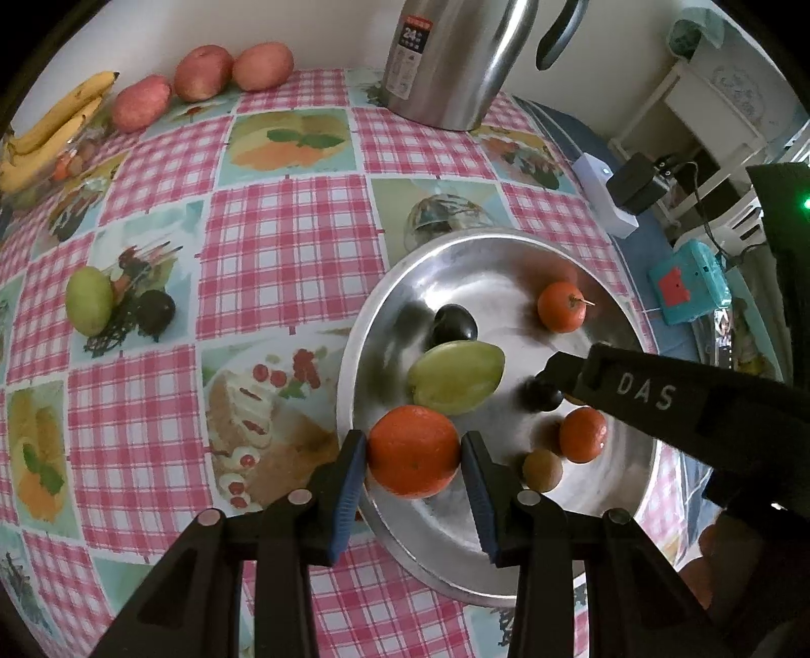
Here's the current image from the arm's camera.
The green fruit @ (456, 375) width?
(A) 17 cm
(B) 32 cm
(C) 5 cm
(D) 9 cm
C

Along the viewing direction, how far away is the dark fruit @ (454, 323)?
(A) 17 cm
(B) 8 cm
A

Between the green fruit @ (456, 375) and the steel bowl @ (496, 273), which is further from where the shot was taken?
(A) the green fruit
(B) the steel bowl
B

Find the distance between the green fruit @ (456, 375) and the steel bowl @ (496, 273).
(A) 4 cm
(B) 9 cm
B

